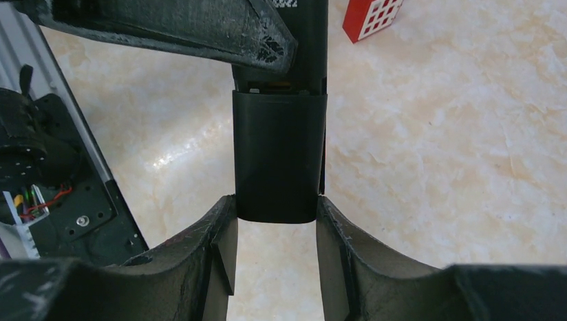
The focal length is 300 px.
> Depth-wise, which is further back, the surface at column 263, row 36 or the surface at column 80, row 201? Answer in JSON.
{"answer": "surface at column 80, row 201"}
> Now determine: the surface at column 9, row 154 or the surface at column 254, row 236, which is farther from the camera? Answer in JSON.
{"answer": "surface at column 254, row 236"}
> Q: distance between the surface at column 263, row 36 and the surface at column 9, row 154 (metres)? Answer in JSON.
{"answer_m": 0.306}
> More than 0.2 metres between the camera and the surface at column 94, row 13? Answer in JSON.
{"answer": false}
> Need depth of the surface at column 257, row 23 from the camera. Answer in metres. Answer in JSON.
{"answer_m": 0.101}
